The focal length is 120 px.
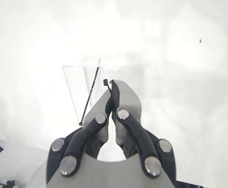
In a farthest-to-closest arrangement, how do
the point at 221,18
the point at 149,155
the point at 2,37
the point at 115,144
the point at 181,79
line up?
the point at 115,144, the point at 2,37, the point at 181,79, the point at 221,18, the point at 149,155

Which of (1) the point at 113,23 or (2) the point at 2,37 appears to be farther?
(2) the point at 2,37

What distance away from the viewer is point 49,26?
0.146 metres

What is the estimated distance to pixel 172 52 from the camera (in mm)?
133

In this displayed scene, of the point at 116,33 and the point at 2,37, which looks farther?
the point at 2,37

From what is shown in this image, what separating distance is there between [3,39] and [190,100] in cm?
30.2

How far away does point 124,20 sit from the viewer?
0.414 feet

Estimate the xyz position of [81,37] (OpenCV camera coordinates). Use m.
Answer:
(-0.043, -0.077, 0.145)

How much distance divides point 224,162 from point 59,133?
33.8 cm

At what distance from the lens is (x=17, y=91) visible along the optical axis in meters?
0.224

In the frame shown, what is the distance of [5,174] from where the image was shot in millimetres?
2778

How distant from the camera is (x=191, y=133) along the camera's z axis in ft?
0.618

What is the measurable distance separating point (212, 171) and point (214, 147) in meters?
0.072

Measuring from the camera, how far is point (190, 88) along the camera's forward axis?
15.1 centimetres

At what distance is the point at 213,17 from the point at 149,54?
69 millimetres

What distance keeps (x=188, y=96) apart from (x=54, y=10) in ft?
0.700

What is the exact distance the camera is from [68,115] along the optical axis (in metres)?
0.228

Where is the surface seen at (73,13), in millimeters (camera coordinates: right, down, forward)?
(-50, -100, 132)

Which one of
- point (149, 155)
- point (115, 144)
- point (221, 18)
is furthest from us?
point (115, 144)

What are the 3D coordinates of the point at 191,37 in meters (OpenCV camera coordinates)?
(0.088, -0.064, 0.122)

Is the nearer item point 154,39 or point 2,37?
point 154,39

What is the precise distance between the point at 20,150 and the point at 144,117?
8.775 feet

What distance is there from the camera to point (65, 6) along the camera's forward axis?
13.0 cm
